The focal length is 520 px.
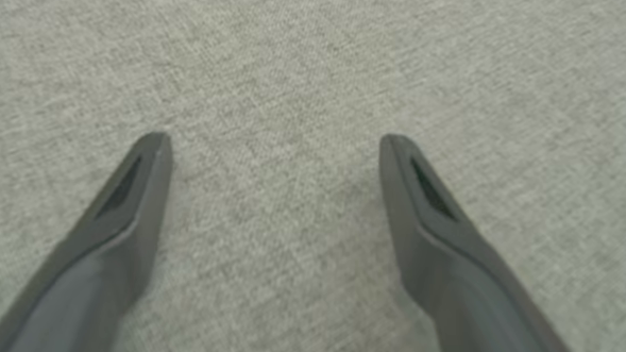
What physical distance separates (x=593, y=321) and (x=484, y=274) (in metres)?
0.04

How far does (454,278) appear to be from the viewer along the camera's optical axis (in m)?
0.08

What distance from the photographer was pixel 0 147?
97mm

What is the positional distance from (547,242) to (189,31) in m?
0.09

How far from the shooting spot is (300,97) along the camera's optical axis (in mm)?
119

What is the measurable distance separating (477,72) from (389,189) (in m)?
0.05

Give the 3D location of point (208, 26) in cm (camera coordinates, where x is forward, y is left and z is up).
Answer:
(12.7, 2.6, 3.8)

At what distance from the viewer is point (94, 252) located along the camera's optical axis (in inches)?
2.89

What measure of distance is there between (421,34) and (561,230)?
60 millimetres

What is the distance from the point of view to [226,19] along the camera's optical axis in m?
0.13

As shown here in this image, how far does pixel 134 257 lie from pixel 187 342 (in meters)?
0.02

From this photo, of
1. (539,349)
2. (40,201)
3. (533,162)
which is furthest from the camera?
(533,162)

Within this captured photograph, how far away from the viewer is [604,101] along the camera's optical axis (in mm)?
138

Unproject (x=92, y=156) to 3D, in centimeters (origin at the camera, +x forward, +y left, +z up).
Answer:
(10.0, 4.4, 0.4)

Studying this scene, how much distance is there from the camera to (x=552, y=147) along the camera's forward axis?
0.12m

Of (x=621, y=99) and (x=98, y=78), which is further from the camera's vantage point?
(x=621, y=99)

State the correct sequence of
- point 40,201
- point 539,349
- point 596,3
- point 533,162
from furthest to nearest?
point 596,3 > point 533,162 > point 40,201 > point 539,349

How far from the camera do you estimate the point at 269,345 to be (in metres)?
0.09

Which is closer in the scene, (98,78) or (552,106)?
(98,78)

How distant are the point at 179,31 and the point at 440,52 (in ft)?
0.22

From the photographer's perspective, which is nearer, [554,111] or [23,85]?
[23,85]

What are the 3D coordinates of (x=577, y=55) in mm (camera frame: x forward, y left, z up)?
(147, -73, 33)

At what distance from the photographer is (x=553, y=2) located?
0.528 ft
